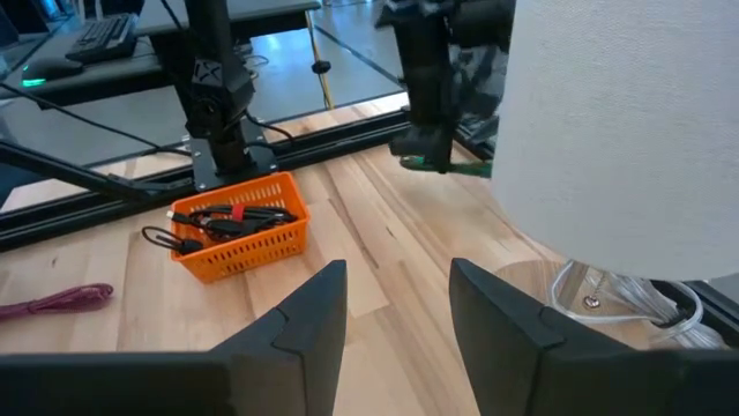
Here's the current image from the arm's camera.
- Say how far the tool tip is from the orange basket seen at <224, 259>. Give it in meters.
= 0.35
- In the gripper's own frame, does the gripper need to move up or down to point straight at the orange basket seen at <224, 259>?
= down
